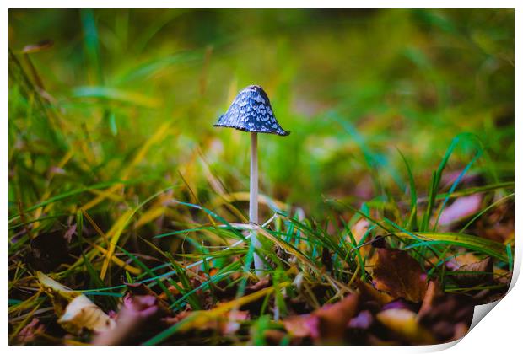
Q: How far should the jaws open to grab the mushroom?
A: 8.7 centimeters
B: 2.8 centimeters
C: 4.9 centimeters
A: C: 4.9 centimeters
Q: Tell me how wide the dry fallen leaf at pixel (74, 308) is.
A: 2.5 centimeters.
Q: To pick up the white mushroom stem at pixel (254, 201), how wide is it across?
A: 0.6 centimeters.
